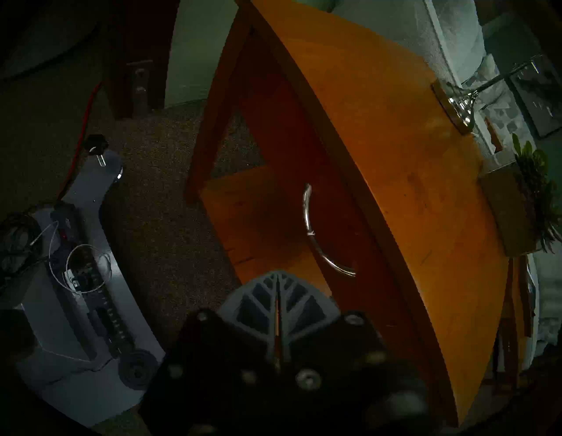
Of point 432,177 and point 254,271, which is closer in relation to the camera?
point 432,177

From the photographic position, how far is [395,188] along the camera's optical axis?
7.47 inches

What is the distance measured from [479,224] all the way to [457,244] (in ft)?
0.445

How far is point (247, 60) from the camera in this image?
0.235 metres

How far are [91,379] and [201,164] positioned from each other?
56.9cm

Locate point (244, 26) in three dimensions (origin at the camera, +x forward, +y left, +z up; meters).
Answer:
(0.211, 0.037, 0.215)

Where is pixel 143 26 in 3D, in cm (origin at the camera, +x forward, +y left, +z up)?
(41.7, 33.5, 47.6)

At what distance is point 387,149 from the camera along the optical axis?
0.206 meters

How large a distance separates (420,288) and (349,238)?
0.246 ft

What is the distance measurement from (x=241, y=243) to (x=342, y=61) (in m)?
0.511

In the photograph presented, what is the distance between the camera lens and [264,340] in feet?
0.209

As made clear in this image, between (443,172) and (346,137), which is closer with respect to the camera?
(346,137)

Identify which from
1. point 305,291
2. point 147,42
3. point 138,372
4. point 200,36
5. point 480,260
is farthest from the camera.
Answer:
point 200,36

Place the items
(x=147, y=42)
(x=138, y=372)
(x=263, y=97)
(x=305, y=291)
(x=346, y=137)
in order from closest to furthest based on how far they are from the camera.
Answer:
(x=305, y=291) → (x=346, y=137) → (x=263, y=97) → (x=138, y=372) → (x=147, y=42)

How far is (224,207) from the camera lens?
63.5 cm

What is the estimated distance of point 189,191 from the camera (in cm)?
63.0

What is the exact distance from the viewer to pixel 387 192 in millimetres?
181

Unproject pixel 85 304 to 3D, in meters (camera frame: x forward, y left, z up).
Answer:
(0.400, 0.432, -0.197)

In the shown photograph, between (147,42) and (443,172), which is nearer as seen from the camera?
(443,172)

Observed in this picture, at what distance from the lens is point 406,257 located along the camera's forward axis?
16.8cm

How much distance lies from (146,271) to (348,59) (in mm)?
682

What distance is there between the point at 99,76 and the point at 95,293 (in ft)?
2.645

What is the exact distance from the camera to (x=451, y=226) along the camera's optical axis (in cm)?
23.0
